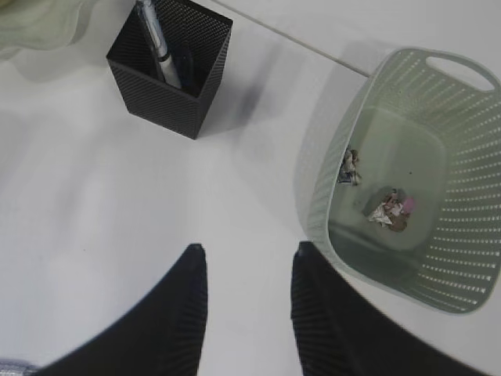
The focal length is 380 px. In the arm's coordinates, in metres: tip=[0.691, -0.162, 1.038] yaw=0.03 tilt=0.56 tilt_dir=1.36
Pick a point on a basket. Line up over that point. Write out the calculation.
Basket: at (419, 172)
Spot straight below the gripper: (205, 229)
Error right in the picture ≈ 0.228 m
Error up in the picture ≈ 0.056 m
Picture right, in the arm's axes = (cos(yaw), sin(yaw)) = (cos(0.03), sin(0.03)) = (1.000, 0.030)
Picture up, in the arm's axes = (-sin(yaw), cos(yaw)) = (-0.030, 1.000)
Move = error right × picture right + error up × picture up = 0.228 × (1.000, 0.030) + 0.056 × (-0.030, 1.000) = (0.226, 0.063) m
Goal = tip + move = (0.691, -0.162) + (0.226, 0.063) = (0.917, -0.099) m
Length of the move = √(0.226² + 0.063²) = 0.235 m
Lined up already (within 0.02 m)? 0.235 ≥ 0.02, so no
